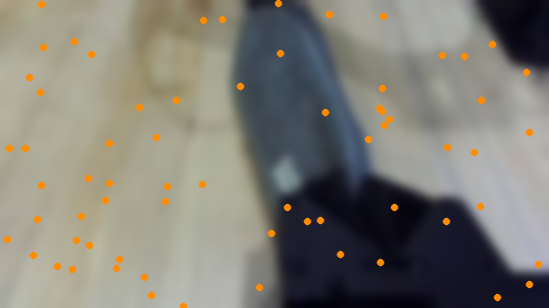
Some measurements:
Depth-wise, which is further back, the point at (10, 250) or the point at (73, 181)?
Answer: The point at (73, 181) is the farther one.
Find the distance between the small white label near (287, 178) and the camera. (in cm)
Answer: The small white label near (287, 178) sits about 23.0 centimetres away.
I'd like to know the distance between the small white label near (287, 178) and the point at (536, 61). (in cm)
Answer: I'd say 39.8 centimetres.
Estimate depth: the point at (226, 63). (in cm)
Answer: It's 35.2 centimetres away.
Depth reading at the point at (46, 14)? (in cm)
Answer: That's 35.9 centimetres.
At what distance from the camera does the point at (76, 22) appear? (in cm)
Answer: The camera is 35.8 centimetres from the point at (76, 22).
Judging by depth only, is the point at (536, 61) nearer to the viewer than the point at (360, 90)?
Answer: no
